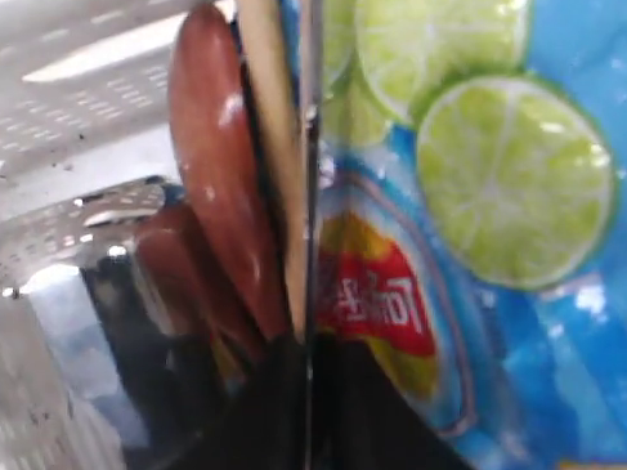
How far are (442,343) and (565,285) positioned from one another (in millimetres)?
24

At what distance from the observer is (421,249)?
9.1 cm

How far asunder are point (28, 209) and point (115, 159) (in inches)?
1.11

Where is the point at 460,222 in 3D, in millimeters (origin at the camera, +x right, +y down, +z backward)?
(19, -2, -84)

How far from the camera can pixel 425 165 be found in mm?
84

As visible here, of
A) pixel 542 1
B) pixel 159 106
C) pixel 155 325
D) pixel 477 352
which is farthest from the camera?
pixel 159 106

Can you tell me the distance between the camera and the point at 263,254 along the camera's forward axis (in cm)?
12.2

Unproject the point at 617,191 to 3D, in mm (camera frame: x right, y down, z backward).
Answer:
(35, -5, -73)

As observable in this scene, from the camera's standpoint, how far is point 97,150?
0.181 metres

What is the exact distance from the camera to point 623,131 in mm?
72

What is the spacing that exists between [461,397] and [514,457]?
12mm

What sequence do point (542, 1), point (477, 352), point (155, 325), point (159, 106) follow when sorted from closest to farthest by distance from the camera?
1. point (542, 1)
2. point (477, 352)
3. point (155, 325)
4. point (159, 106)

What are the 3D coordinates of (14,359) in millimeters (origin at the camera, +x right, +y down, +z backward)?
(-62, 26, -131)

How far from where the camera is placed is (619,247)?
0.076 m

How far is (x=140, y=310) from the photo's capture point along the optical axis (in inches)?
5.00

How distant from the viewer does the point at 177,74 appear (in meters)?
0.112

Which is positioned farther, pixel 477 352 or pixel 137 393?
pixel 137 393

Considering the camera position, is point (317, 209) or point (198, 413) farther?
point (198, 413)

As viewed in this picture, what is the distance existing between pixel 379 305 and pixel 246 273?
0.103 ft

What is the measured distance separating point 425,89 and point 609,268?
0.031 metres

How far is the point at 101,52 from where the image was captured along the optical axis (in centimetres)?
11.9

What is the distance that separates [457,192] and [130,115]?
11.6 cm
